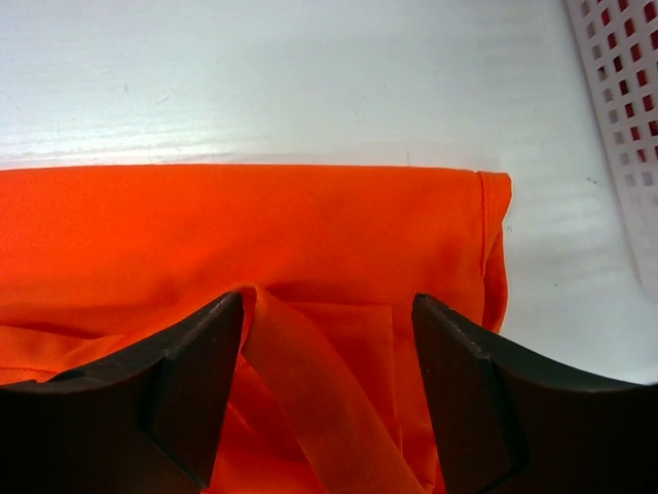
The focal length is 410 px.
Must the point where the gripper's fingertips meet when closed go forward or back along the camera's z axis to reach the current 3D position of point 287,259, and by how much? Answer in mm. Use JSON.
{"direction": "forward", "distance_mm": 30}

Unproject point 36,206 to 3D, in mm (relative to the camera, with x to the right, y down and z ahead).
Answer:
(-134, -18, 186)

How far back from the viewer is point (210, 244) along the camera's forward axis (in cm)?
18.0

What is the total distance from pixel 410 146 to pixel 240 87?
0.09 m

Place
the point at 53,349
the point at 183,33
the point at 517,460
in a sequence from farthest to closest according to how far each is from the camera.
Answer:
1. the point at 183,33
2. the point at 53,349
3. the point at 517,460

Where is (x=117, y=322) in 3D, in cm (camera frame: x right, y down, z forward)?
(-9.5, 3.5, 18.4)

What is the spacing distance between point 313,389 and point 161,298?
82 mm

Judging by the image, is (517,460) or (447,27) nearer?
(517,460)

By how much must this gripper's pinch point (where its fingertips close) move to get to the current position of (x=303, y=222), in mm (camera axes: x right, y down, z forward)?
(-10, -31, 30)

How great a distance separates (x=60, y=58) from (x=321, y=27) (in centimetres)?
12.7

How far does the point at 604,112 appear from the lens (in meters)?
0.20

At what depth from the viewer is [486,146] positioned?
20.9 cm

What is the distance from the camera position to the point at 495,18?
0.682 feet

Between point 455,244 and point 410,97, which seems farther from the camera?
point 410,97

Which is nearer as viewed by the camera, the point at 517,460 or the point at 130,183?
the point at 517,460

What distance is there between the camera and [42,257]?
7.26 inches

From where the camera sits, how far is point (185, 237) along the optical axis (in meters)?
0.18

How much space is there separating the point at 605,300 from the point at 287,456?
0.18m

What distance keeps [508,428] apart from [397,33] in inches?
7.64

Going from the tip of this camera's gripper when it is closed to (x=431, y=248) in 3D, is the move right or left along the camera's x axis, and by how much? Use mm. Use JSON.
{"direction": "right", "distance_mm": 48}

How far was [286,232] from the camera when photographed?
0.18 metres

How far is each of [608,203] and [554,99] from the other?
63mm

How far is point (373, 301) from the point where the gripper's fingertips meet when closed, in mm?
42

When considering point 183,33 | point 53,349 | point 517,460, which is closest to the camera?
point 517,460

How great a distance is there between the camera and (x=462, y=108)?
20.8 cm

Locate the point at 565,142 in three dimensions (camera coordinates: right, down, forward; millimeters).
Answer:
(127, -54, 212)

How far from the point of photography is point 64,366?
16.7 centimetres
